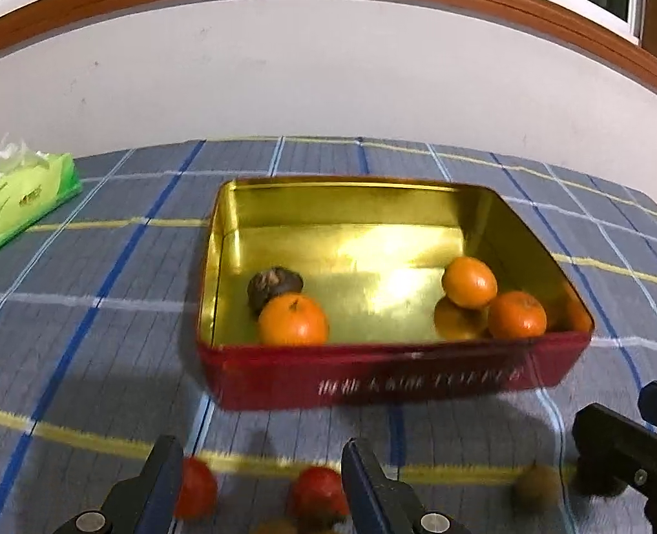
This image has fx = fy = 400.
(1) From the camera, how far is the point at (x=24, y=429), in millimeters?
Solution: 168 mm.
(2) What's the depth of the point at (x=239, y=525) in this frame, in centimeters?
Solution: 14.9 cm.
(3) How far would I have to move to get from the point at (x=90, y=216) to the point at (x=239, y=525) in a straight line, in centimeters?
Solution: 34.1 cm.
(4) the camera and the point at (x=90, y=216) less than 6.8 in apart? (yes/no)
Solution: No.
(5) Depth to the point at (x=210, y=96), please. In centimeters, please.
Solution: 59.8 cm.
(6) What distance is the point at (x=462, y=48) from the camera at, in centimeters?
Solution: 57.4 cm.
